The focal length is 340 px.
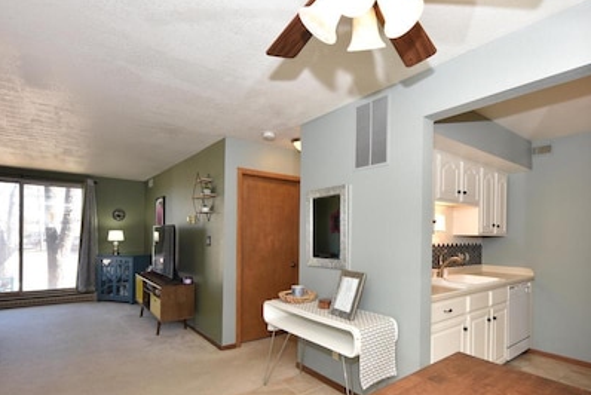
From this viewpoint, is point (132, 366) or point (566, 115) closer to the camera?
point (566, 115)

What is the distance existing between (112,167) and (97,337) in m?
2.96

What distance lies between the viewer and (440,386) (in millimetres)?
993

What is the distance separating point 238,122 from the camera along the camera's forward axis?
11.5 ft

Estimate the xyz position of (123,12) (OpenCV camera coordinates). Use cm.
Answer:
(-81, -90, 196)

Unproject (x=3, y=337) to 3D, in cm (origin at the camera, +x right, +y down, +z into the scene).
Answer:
(-349, 178, 470)

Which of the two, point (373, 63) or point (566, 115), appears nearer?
point (373, 63)

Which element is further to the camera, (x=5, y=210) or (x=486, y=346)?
(x=5, y=210)

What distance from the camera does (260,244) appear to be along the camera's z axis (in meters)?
4.27

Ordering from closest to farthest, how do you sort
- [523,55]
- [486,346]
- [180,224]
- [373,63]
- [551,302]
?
[523,55], [373,63], [486,346], [551,302], [180,224]

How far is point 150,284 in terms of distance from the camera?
16.2ft

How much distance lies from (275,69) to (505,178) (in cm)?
291

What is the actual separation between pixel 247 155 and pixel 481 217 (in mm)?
2739

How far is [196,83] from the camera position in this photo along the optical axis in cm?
272

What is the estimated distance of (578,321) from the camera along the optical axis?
285 centimetres

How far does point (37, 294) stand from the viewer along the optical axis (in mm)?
6859

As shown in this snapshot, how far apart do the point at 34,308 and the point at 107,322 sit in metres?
2.05

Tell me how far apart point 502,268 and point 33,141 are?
231 inches

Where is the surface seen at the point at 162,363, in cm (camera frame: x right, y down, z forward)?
(-131, 173, 358)

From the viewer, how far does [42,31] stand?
2.21 metres

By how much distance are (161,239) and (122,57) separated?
3850mm

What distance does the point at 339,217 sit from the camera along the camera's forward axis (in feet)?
9.23

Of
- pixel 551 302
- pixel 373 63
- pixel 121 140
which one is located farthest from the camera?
pixel 121 140
